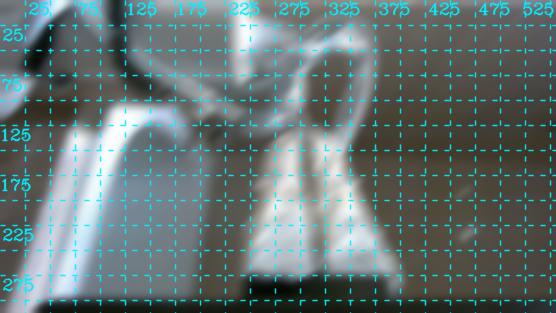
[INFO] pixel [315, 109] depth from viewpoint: 95.8 centimetres.
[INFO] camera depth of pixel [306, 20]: 60.0 centimetres.
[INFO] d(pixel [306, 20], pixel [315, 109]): 38.8 centimetres.
